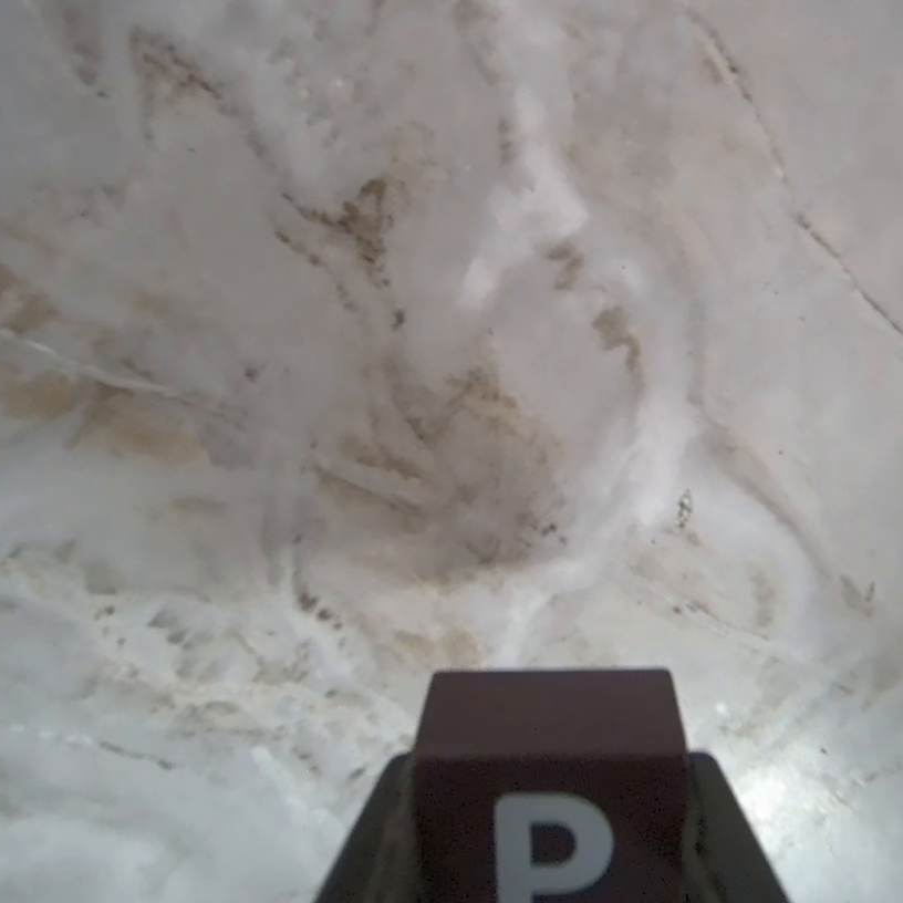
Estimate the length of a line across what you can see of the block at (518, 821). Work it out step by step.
Actual size ≈ 2.9 cm
Endpoints: (416, 821), (684, 821)
Size in the image = 684 − 416 = 268 px
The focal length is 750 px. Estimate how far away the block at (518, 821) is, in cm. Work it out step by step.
Depth = focal length × actual size ÷ size in the image = 750 × 2.9 ÷ 268 = 8.1 cm
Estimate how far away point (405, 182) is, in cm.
11.9
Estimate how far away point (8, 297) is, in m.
0.116
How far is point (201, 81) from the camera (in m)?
0.115
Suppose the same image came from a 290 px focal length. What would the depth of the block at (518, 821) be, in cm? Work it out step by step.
Depth = focal length × actual size ÷ size in the image = 290 × 2.9 ÷ 268 = 3.1 cm
